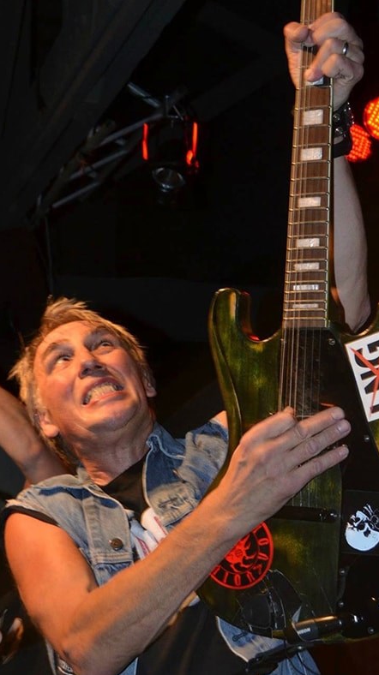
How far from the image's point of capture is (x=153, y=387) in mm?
2818

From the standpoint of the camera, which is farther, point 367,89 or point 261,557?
point 367,89

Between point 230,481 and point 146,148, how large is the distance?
13.0ft

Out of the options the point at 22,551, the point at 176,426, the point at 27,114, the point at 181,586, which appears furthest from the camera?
the point at 176,426

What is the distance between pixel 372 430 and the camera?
1.82 metres

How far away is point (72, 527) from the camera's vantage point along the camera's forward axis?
2225 millimetres

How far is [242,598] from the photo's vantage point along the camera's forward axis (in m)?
1.92

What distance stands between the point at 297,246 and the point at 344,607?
71 centimetres

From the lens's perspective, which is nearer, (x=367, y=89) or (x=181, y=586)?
(x=181, y=586)

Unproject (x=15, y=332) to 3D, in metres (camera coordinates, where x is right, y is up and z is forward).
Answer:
(-0.94, 0.02, 5.50)

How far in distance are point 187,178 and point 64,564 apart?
3.94 m

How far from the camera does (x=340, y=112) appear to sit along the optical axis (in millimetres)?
2101

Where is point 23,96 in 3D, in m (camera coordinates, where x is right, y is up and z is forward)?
(-0.84, 1.22, 5.17)

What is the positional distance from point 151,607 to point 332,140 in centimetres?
98

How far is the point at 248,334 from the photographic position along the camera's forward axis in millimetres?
1997

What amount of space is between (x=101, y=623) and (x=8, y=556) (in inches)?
17.7

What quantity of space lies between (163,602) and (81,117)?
3.25 metres

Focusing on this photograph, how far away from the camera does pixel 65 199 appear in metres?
5.95

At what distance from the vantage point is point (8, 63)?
522cm

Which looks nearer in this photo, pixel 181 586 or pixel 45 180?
pixel 181 586

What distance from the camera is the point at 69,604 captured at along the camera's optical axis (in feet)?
6.50

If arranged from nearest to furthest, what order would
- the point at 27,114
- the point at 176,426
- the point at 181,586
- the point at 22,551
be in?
1. the point at 181,586
2. the point at 22,551
3. the point at 27,114
4. the point at 176,426

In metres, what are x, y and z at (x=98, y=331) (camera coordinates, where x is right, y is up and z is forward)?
(-0.25, 0.01, 2.74)
